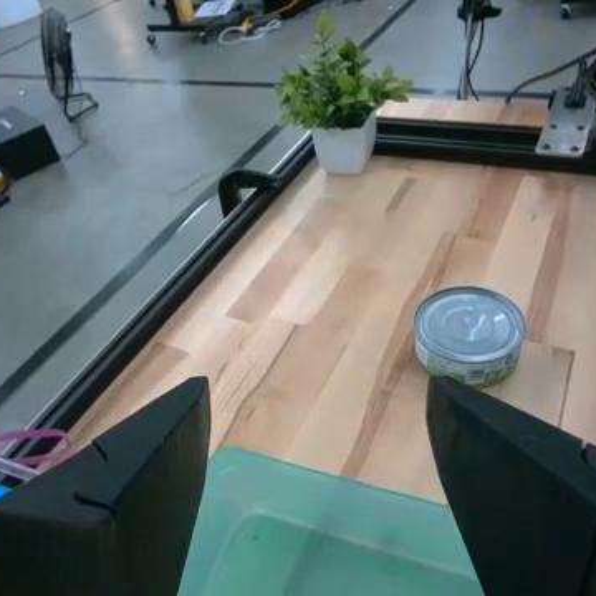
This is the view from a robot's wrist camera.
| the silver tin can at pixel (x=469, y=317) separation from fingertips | 36 centimetres |
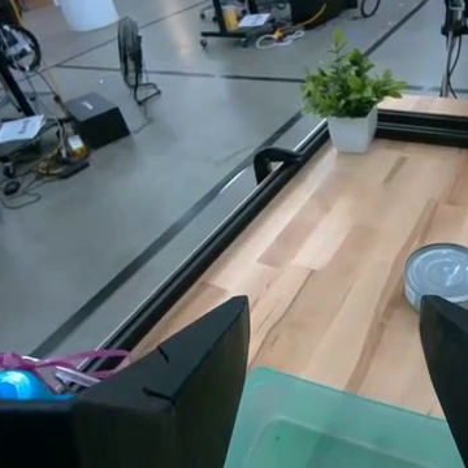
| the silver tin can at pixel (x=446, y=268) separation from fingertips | 36 centimetres |
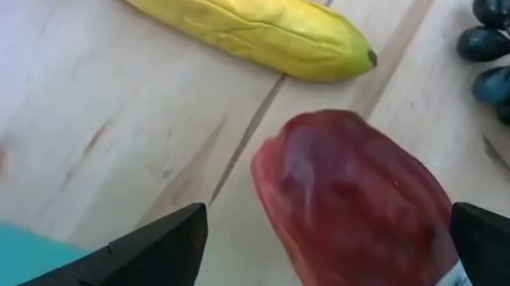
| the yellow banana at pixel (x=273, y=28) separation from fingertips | 7 centimetres |
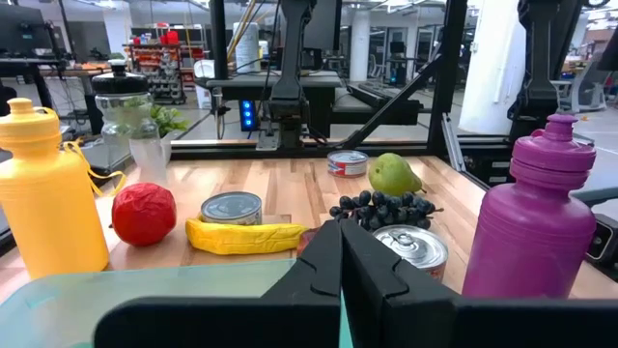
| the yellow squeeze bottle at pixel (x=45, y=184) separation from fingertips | 32 centimetres |
